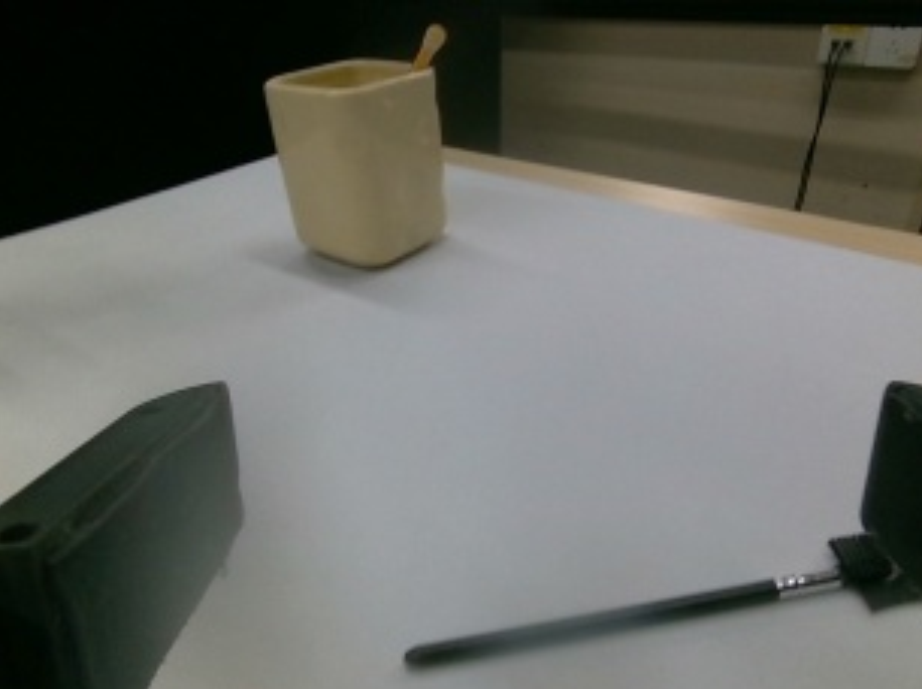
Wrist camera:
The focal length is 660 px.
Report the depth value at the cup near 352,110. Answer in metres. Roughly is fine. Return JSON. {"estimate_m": 0.36}
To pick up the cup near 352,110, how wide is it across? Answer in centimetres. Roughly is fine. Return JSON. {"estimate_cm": 10}
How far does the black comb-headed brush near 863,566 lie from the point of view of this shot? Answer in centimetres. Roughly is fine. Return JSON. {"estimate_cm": 21}
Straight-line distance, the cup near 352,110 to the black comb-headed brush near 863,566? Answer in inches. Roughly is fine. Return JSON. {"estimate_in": 13}
